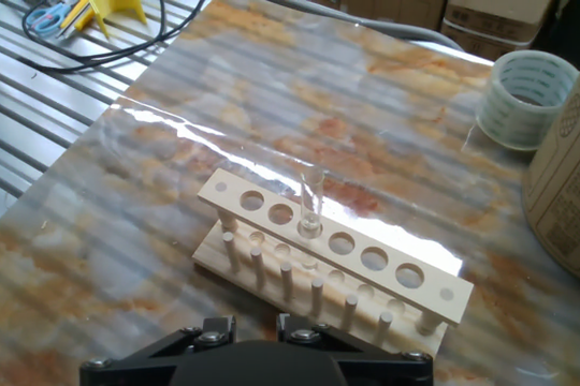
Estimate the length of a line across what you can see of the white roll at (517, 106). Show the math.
Actual size ≈ 11.0 cm
Opposite edges: (499, 143), (544, 53)
Size in the image = √((544 − 499)² + (143 − 53)²) = 101 px
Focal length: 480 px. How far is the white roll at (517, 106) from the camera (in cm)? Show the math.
Distance from the camera = focal length × actual size / size in the image = 480 × 11.0 / 101 = 52.3 cm
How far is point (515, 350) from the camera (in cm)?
42.0
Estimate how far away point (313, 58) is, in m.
0.647
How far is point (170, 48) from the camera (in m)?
0.675
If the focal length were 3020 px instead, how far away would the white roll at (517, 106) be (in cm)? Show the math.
Distance from the camera = focal length × actual size / size in the image = 3020 × 11.0 / 101 = 328.9 cm
